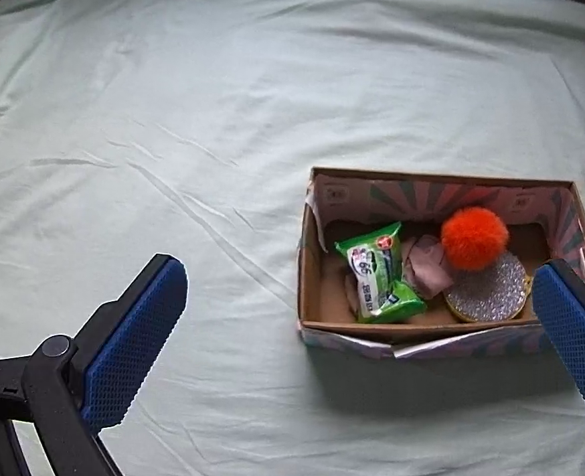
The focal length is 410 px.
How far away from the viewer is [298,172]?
52.6 centimetres

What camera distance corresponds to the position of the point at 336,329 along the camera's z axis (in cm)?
34.5

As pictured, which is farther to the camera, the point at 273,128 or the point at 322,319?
the point at 273,128

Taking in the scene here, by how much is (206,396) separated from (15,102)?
2.044 ft

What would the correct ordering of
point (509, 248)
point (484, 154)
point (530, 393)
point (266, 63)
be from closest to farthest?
point (530, 393) < point (509, 248) < point (484, 154) < point (266, 63)

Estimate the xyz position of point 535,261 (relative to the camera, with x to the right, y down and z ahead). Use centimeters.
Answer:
(29.1, 4.1, 44.1)

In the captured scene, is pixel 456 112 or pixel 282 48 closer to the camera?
pixel 456 112

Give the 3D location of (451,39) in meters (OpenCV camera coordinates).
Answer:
(0.276, -0.345, 0.622)

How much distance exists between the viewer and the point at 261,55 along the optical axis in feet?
2.076

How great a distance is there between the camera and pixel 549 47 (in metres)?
0.613

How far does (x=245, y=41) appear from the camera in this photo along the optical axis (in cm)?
65.4

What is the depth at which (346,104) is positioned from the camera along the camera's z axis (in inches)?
22.61

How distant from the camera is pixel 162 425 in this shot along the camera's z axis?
1.279 ft

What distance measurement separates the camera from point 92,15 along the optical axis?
72.6 cm

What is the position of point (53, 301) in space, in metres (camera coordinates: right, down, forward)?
(-0.301, 0.094, 0.453)

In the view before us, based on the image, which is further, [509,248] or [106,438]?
[509,248]

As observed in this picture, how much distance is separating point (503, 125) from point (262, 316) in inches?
17.33

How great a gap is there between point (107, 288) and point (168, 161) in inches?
7.61

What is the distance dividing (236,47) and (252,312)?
1.487 feet

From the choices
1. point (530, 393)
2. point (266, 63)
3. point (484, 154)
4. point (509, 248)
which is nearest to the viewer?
point (530, 393)

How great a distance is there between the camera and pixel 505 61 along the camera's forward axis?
0.604m

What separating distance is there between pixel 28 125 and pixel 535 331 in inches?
30.79

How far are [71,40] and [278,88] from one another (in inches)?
19.15
